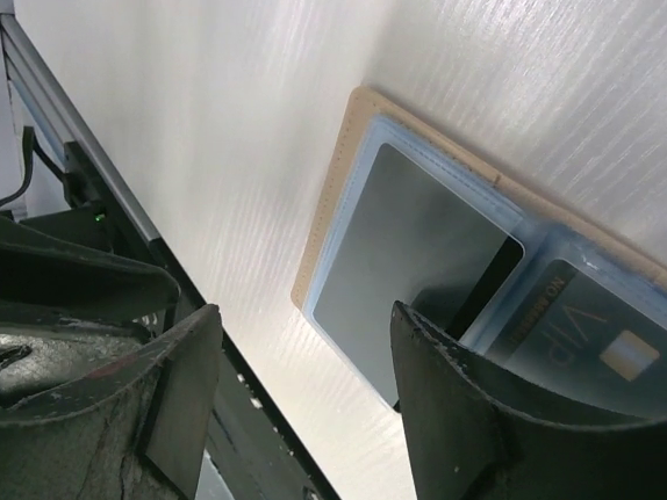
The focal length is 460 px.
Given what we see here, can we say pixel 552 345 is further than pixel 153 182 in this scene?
No

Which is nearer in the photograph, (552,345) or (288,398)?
(552,345)

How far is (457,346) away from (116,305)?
0.114 metres

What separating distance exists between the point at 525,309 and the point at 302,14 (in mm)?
126

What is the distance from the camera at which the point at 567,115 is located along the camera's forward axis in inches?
4.39

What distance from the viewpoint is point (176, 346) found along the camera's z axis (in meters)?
0.101

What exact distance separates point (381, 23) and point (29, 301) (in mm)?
148

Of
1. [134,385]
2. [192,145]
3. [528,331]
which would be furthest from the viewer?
[192,145]

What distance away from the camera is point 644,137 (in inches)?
4.01

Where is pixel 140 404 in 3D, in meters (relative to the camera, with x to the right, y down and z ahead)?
(-0.033, 0.026, 0.076)

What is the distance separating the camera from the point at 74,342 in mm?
125

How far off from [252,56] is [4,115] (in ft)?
1.712

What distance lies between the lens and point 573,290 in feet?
0.377

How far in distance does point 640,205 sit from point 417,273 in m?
0.065

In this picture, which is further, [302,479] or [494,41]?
[302,479]

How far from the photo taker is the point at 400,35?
0.138 m

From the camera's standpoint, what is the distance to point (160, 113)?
0.874ft

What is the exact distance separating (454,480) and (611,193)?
0.248 feet

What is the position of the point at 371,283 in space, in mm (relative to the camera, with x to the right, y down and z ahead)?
(14, 12, 170)

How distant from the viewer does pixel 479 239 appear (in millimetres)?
130

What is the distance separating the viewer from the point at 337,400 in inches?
8.51

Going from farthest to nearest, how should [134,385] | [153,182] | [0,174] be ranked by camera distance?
[0,174] → [153,182] → [134,385]

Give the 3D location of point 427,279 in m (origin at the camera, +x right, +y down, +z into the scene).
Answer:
(0.030, 0.009, 0.149)
